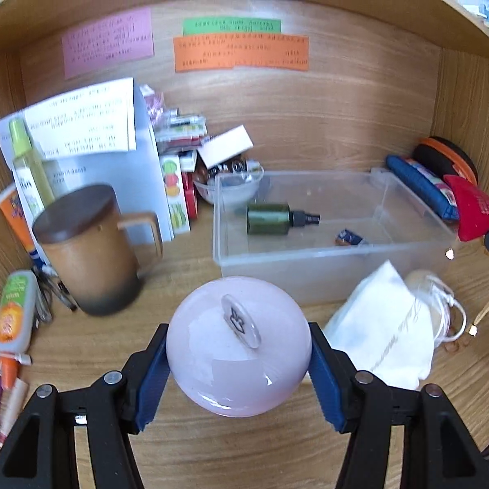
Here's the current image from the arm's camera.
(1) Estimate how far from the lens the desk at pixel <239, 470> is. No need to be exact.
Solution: 135 millimeters.
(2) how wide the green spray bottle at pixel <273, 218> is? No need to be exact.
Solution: 39 millimeters.
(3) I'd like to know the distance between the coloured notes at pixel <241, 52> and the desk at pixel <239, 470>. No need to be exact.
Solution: 484 millimeters.
